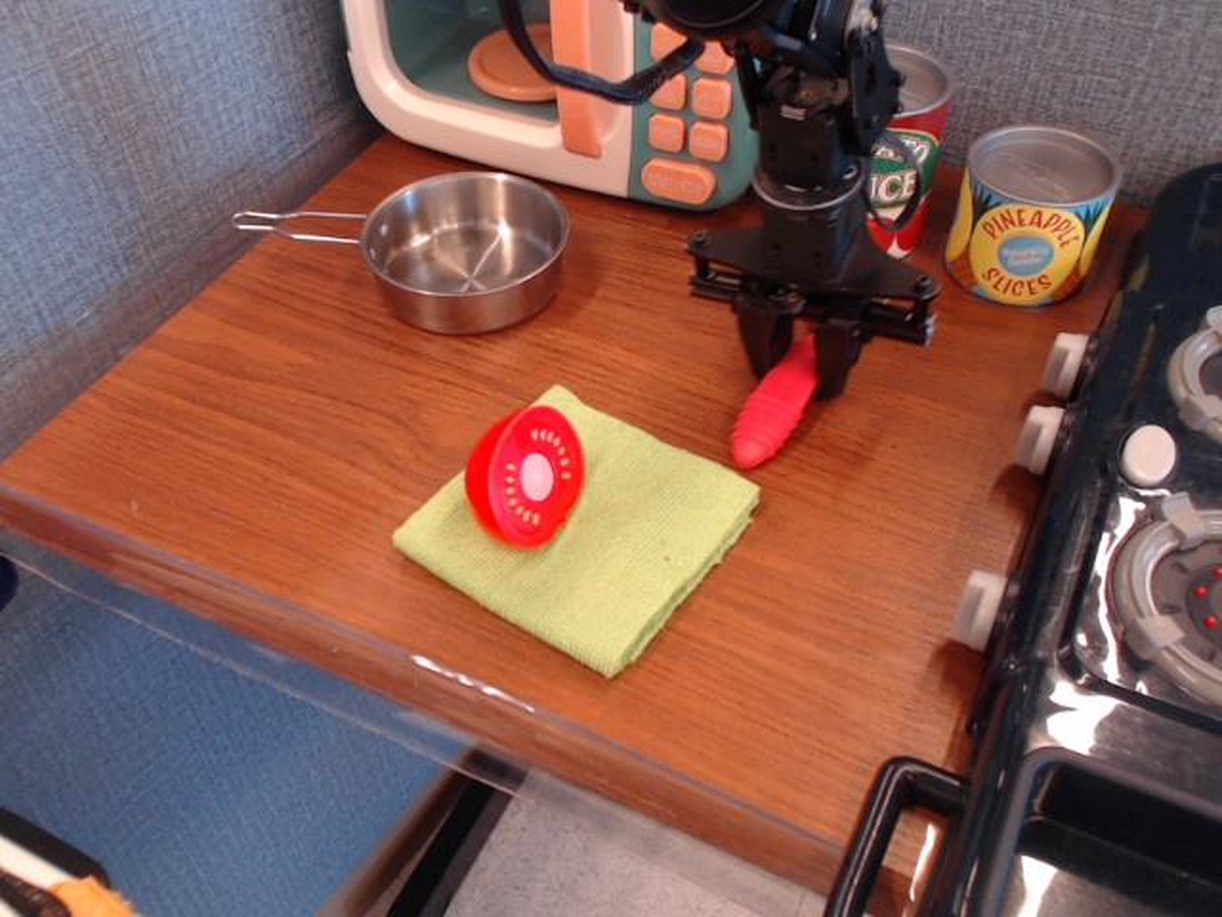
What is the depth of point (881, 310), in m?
0.466
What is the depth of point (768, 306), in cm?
47.6
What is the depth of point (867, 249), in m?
0.463
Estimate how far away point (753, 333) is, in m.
0.489
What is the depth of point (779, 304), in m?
0.482
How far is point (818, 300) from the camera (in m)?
0.474
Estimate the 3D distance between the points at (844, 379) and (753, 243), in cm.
6.9
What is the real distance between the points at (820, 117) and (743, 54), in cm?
3.3
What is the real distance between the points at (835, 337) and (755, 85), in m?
0.109
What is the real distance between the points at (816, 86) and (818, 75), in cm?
0.7
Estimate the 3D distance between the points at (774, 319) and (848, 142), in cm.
9.5
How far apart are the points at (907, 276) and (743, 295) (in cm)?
6.6
